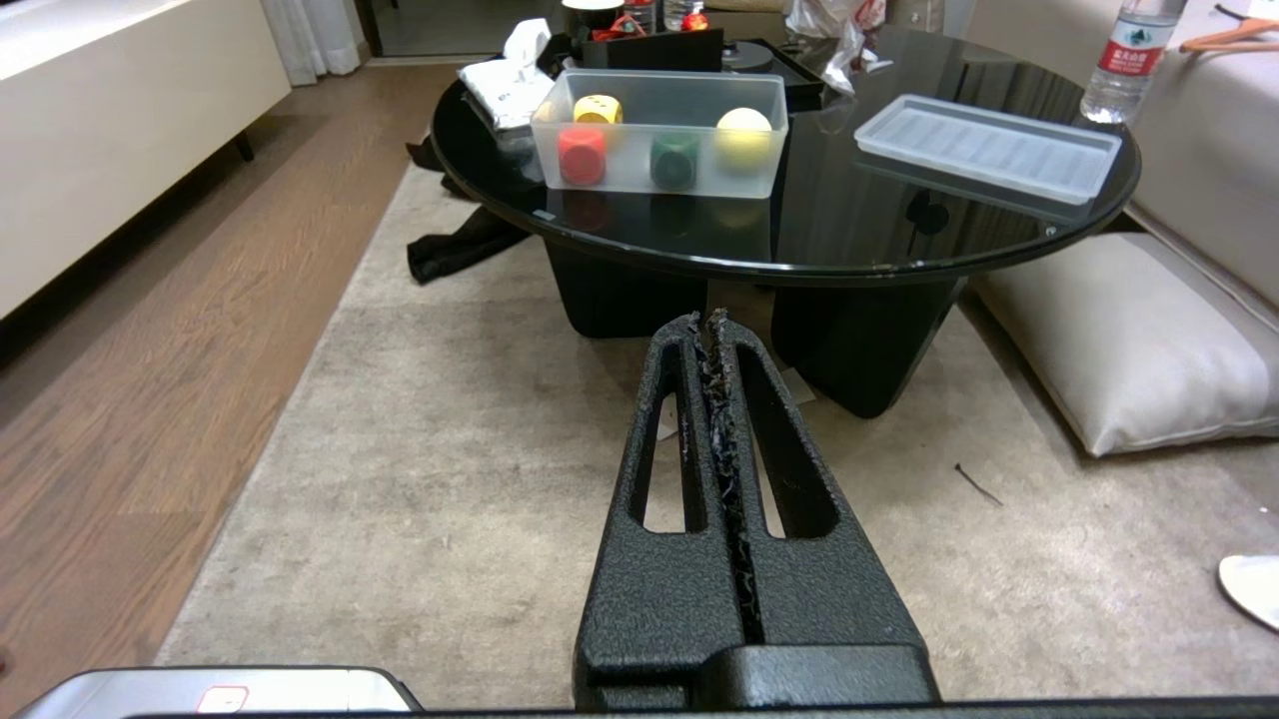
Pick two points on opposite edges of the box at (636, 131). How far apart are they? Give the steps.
Actual size ≈ 24.9 cm
Edges: (531, 128), (784, 137)
Size in the image = √((784 - 531)² + (137 - 128)²) = 253 px
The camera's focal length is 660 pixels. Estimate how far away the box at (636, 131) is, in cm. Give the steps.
Distance from the camera = focal length × actual size / size in the image = 660 × 24.9 / 253 = 65.0 cm
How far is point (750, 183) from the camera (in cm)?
66.4
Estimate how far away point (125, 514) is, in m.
0.893
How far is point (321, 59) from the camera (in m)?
2.250
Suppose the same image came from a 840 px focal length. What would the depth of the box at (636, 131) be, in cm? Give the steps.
Distance from the camera = focal length × actual size / size in the image = 840 × 24.9 / 253 = 82.7 cm
